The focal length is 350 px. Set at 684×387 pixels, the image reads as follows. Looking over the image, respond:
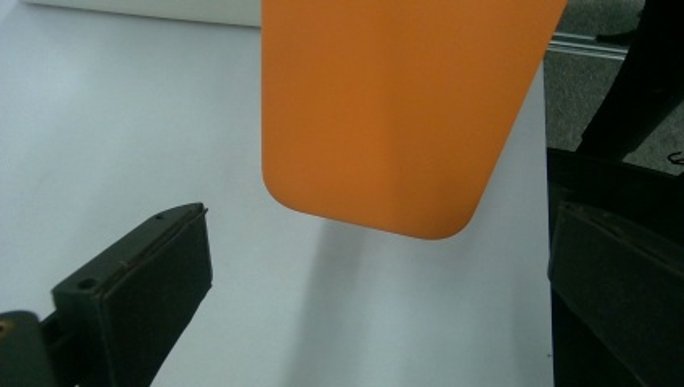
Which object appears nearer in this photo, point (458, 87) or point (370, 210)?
point (458, 87)

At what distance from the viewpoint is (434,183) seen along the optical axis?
4.36 inches

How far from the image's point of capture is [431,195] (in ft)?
0.373

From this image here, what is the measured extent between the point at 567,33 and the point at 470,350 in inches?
56.28

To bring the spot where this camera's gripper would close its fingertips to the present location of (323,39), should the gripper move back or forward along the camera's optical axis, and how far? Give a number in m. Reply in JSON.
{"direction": "back", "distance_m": 0.021}

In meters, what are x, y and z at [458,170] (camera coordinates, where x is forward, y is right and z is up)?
(0.107, 0.035, 0.007)

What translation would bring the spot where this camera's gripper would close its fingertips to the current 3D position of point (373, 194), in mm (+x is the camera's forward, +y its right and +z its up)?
(4, 1, 7)

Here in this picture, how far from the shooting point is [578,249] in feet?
0.240

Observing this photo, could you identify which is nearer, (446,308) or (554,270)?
(554,270)

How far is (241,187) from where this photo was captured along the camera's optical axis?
7.75 inches

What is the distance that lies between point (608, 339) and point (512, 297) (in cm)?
10.9

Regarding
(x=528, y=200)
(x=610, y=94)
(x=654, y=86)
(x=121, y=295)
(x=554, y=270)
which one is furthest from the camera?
(x=610, y=94)

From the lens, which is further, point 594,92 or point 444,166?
point 594,92

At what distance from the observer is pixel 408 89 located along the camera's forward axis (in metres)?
0.095

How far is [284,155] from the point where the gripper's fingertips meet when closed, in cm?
3.5

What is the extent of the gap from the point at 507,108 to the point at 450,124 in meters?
0.015

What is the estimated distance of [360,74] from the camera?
9.6cm

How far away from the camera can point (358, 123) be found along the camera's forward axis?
4.08 inches

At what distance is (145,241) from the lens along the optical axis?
0.068 meters

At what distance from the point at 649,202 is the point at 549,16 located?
255 millimetres

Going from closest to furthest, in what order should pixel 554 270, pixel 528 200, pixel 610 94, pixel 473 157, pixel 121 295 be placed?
pixel 121 295, pixel 554 270, pixel 473 157, pixel 528 200, pixel 610 94

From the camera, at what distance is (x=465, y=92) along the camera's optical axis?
0.093 meters

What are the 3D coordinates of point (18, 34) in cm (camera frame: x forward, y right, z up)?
(25.5, -23.7, 11.6)

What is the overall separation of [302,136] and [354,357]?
0.106 meters

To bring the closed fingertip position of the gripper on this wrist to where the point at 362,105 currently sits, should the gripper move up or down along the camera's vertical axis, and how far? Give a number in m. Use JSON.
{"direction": "up", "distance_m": 0.033}

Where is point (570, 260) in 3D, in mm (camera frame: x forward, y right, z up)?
(76, 50, -15)

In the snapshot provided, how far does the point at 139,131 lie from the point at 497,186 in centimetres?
21.5
